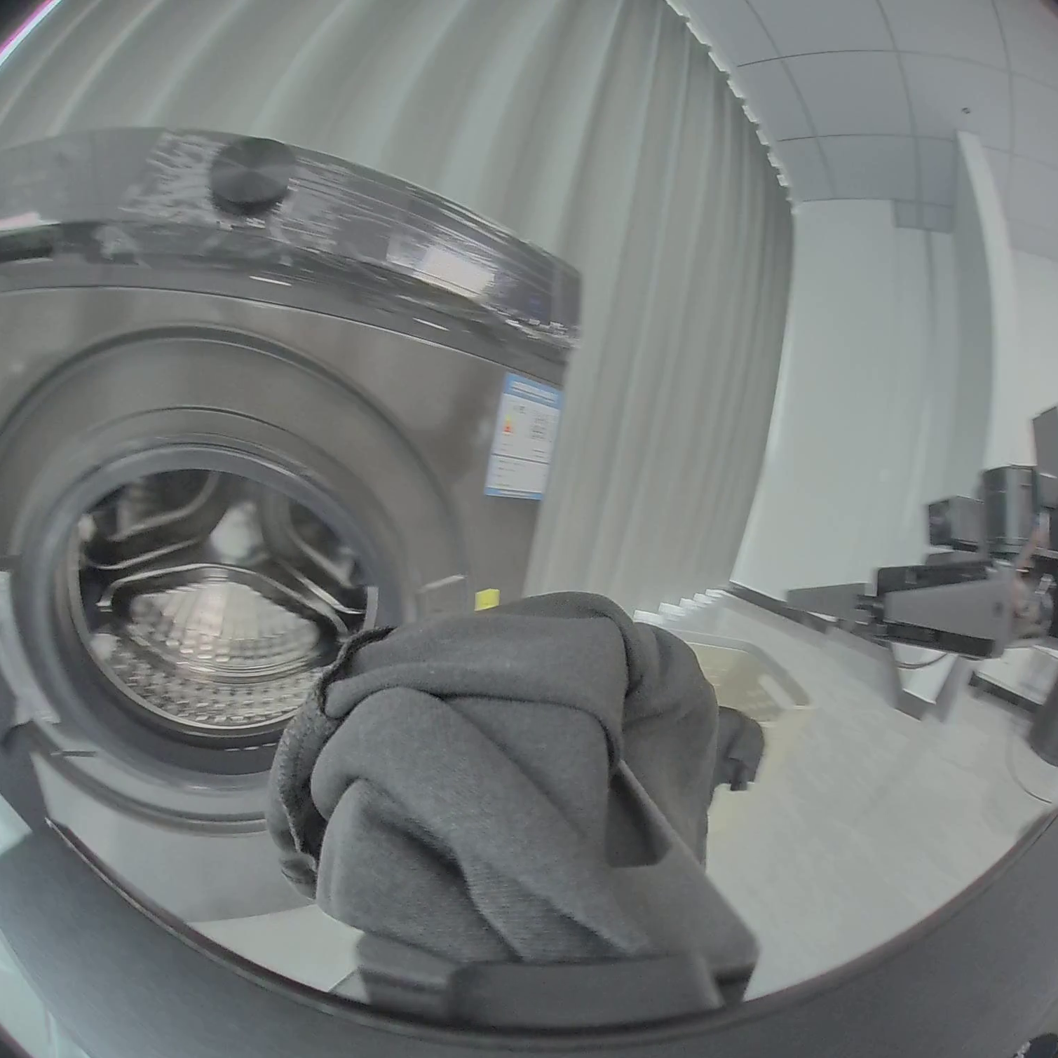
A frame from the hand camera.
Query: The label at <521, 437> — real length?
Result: 112 mm
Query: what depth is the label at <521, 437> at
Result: 325 mm
